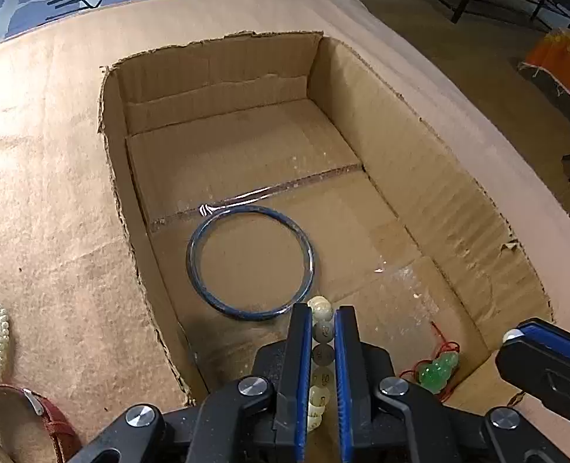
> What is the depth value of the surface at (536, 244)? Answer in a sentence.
Measured from the camera, the surface at (536, 244) is 25.9cm away.
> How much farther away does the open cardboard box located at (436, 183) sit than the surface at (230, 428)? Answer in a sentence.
Seen from the camera, the open cardboard box located at (436, 183) lies further off than the surface at (230, 428) by about 13.9cm.
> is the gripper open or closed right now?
slightly open
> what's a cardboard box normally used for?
it's normally used for storing or shipping things.
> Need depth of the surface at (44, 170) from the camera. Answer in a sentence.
The surface at (44, 170) appears at a camera distance of 21.8cm.
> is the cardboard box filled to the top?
no, most of the bottom of the box is bare.
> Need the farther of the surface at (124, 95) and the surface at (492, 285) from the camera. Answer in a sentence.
Measured from the camera, the farther of the surface at (124, 95) and the surface at (492, 285) is the surface at (124, 95).
